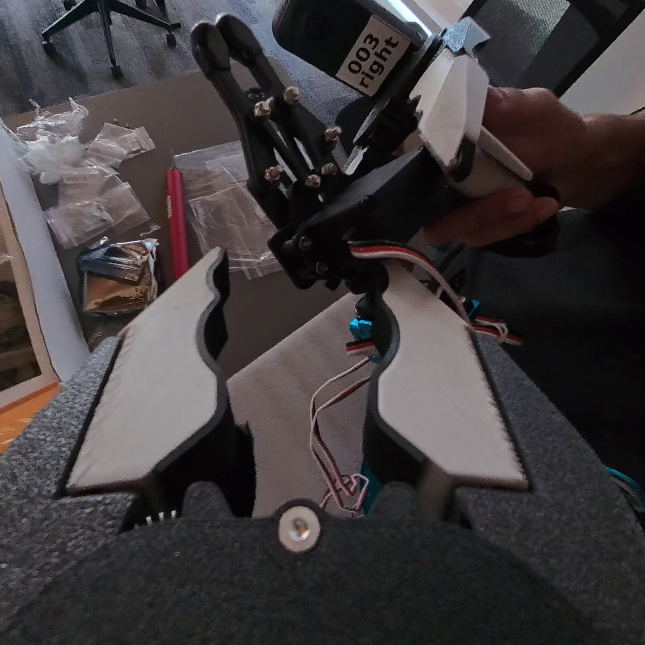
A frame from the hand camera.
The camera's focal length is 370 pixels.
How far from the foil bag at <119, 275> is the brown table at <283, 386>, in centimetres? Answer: 19.7 cm
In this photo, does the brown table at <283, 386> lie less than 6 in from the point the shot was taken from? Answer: No
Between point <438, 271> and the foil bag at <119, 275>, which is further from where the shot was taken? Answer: The foil bag at <119, 275>
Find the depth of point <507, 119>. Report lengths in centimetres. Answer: 18.1 cm
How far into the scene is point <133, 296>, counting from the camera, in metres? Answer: 0.364 m
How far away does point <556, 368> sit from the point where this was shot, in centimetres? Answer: 30.9 cm
